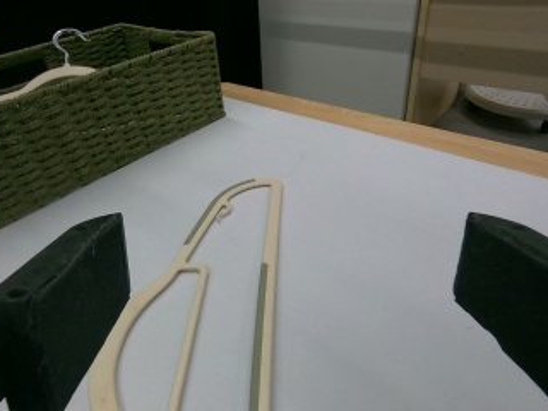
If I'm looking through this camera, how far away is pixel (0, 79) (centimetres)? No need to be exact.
55 cm.
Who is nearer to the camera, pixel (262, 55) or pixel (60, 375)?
Pixel (60, 375).
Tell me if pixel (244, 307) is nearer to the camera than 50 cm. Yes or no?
Yes.
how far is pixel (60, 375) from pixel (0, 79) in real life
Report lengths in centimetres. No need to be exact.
66 cm.
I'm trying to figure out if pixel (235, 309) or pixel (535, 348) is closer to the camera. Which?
Pixel (535, 348).
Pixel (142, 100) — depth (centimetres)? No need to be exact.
46 cm.
